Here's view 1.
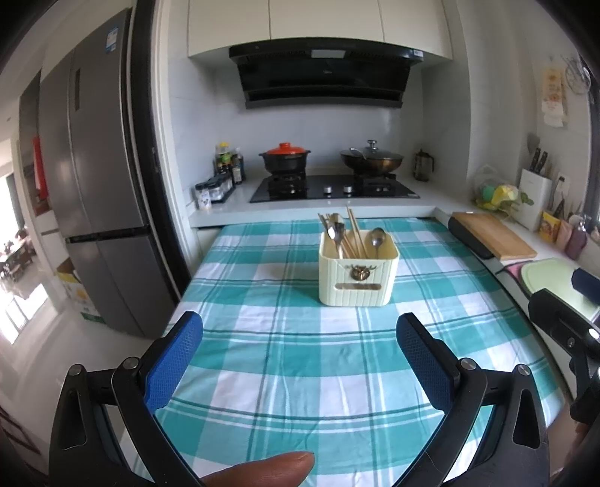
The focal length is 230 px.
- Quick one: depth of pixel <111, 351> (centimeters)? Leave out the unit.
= 108.7
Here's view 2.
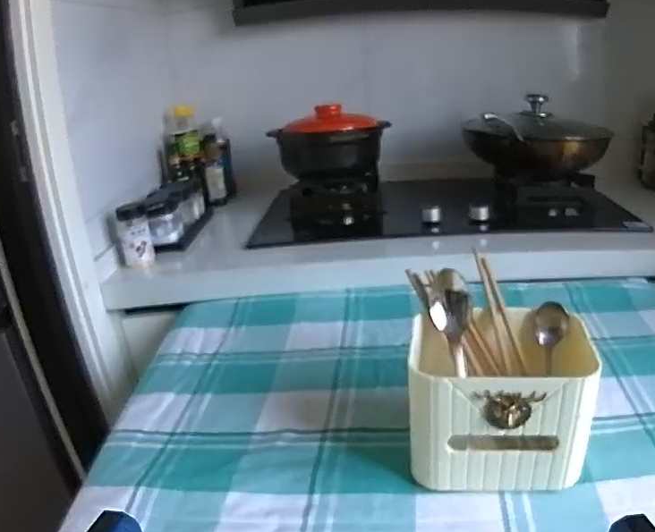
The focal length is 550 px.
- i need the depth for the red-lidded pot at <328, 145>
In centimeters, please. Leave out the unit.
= 105.4
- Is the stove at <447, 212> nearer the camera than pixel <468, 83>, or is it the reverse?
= stove at <447, 212>
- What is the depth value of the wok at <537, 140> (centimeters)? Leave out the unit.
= 95.7
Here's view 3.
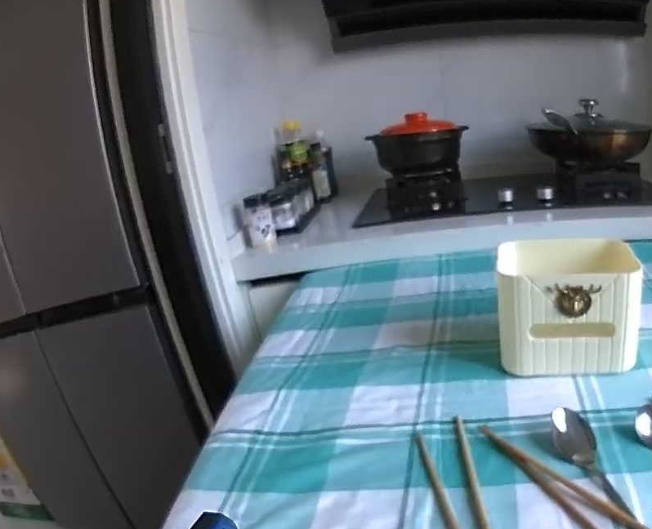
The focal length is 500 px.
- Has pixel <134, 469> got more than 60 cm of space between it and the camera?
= yes
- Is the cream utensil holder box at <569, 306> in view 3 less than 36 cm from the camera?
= no
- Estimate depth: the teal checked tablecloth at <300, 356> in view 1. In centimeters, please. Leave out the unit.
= 38.9
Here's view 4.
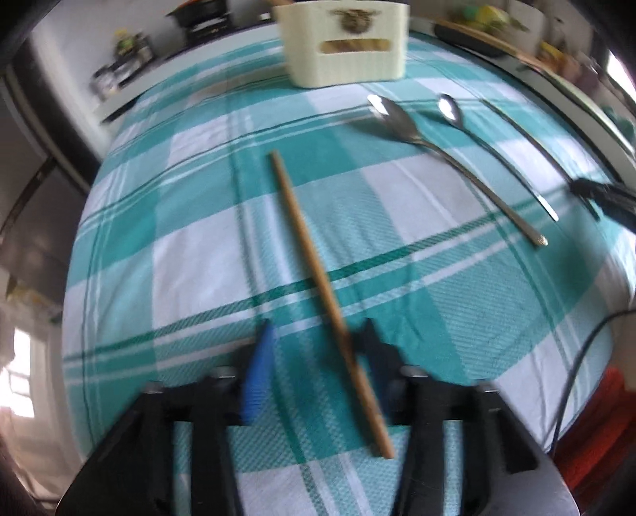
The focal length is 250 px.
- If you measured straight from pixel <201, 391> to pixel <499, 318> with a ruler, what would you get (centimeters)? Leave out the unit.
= 15.6
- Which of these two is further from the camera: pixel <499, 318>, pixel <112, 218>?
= pixel <112, 218>
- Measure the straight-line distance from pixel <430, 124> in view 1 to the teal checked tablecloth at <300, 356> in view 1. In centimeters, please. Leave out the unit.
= 140.0
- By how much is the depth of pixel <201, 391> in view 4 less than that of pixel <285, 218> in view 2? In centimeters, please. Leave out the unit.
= 106.3
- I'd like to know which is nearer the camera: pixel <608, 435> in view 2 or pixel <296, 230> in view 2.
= pixel <608, 435> in view 2
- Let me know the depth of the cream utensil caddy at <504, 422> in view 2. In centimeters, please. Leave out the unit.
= 42.0
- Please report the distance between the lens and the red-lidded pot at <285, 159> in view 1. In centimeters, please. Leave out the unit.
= 99.9
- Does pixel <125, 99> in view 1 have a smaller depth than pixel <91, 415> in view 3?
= yes
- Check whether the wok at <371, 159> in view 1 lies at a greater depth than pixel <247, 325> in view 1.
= yes
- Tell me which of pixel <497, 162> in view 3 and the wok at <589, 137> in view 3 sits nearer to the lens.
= wok at <589, 137> in view 3
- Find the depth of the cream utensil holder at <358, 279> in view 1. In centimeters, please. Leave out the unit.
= 44.7
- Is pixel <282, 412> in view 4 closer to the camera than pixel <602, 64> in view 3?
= yes
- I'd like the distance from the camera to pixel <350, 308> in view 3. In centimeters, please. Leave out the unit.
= 83.1
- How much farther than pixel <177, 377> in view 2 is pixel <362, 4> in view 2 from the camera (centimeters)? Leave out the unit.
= 47.6
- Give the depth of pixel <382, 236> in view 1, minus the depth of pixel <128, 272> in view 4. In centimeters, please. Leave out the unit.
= 35.5
